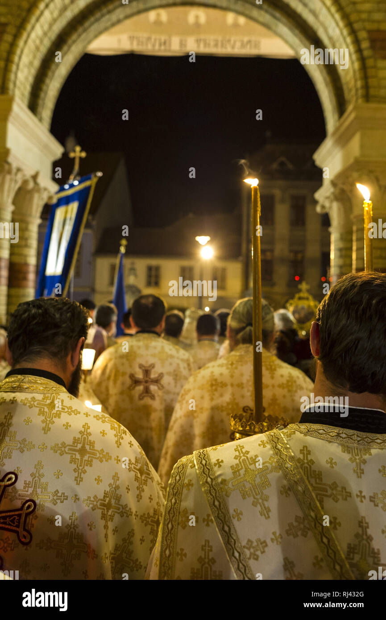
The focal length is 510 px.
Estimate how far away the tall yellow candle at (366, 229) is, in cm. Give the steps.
Edges: (363, 184), (371, 270)
True span ~ 31.3 cm
Span in pixels = sqrt((371 - 363)**2 + (270 - 184)**2) = 86 px
Depth = focal length * true span / span in pixels = 510 * 31.3 / 86 = 185.6 cm
